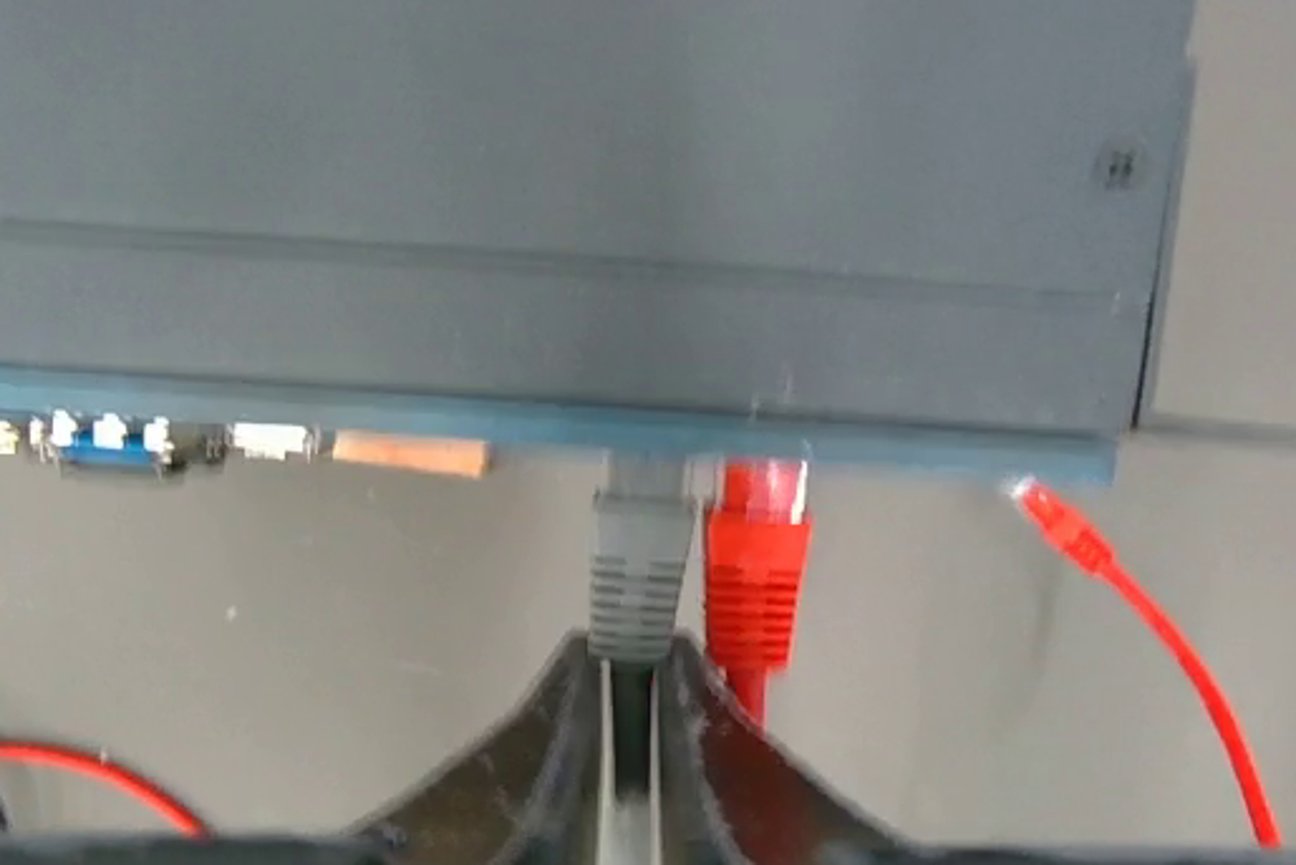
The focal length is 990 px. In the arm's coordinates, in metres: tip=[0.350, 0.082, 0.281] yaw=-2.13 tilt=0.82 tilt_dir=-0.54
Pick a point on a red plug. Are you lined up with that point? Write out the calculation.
Red plug: at (757, 561)
Where the gripper would land, going straight down: (630, 646)
Offset right in the image ≈ 0.017 m
Offset up in the image ≈ 0.014 m
Image right, in the arm's axes = (cos(yaw), sin(yaw)) = (cos(-2.13), sin(-2.13)) = (-0.531, -0.848)
Image up, in the arm's axes = (-sin(yaw), cos(yaw)) = (0.848, -0.531)
Move = offset right × image right + offset up × image up = 0.017 × (-0.531, -0.848) + 0.014 × (0.848, -0.531) = (0.003, -0.022) m
Goal = tip + move = (0.350, 0.082) + (0.003, -0.022) = (0.353, 0.060) m
Length of the move = √(0.003² + (-0.022)²) = 0.022 m
Lined up (within 0.02 m)? 0.022 ≥ 0.02, so no
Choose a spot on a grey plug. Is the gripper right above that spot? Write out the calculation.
Grey plug: at (639, 561)
Where the gripper would land, going straight down: (630, 646)
Offset right in the image ≈ 0.002 m
Offset up in the image ≈ 0.014 m
Image right, in the arm's axes = (cos(yaw), sin(yaw)) = (cos(-2.13), sin(-2.13)) = (-0.531, -0.848)
Image up, in the arm's axes = (-sin(yaw), cos(yaw)) = (0.848, -0.531)
Move = offset right × image right + offset up × image up = 0.002 × (-0.531, -0.848) + 0.014 × (0.848, -0.531) = (0.011, -0.009) m
Goal = tip + move = (0.350, 0.082) + (0.011, -0.009) = (0.361, 0.073) m
Length of the move = √(0.011² + (-0.009)²) = 0.014 m
Lined up (within 0.02 m)? 0.014 < 0.02, so yes
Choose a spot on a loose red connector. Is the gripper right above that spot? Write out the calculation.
Loose red connector: at (1060, 528)
Where the gripper would land, going straight down: (630, 646)
Offset right in the image ≈ 0.172 m
Offset up in the image ≈ 0.002 m
Image right, in the arm's axes = (cos(yaw), sin(yaw)) = (cos(-2.13), sin(-2.13)) = (-0.531, -0.848)
Image up, in the arm's axes = (-sin(yaw), cos(yaw)) = (0.848, -0.531)
Move = offset right × image right + offset up × image up = 0.172 × (-0.531, -0.848) + 0.002 × (0.848, -0.531) = (-0.090, -0.147) m
Goal = tip + move = (0.350, 0.082) + (-0.090, -0.147) = (0.260, -0.065) m
Length of the move = √((-0.090)² + (-0.147)²) = 0.172 m
Lined up (within 0.02 m)? 0.172 ≥ 0.02, so no
